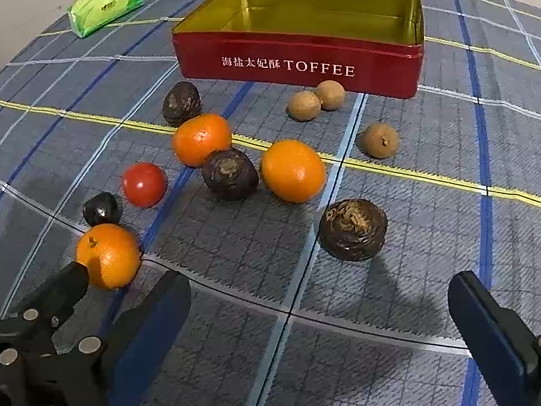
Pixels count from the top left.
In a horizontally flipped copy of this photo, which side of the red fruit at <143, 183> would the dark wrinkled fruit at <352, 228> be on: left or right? left
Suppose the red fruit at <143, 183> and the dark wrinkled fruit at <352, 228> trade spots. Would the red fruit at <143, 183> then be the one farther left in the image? no
